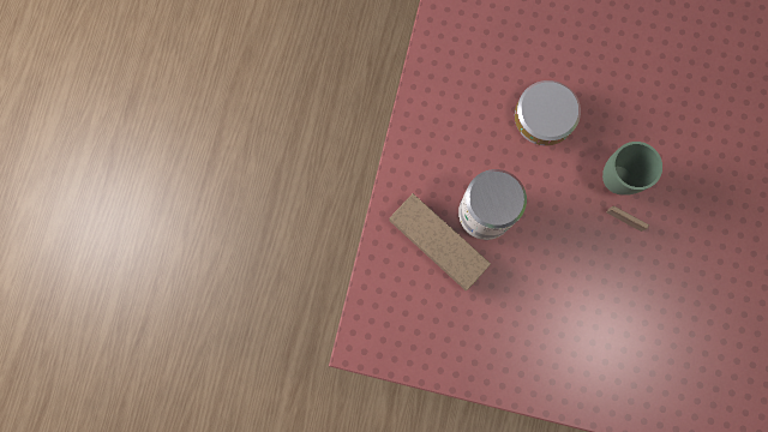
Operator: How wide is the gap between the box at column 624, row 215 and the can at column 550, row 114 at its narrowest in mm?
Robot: 111 mm
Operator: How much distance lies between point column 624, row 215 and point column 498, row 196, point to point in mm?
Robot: 198 mm
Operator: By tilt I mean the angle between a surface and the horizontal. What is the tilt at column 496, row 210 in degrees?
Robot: 0 degrees
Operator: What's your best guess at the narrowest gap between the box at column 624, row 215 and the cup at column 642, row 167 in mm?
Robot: 16 mm
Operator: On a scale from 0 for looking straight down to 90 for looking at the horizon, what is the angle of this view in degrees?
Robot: 10 degrees
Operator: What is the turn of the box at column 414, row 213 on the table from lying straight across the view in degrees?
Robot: 43 degrees
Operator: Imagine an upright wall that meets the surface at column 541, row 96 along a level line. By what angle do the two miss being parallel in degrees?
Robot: 90 degrees
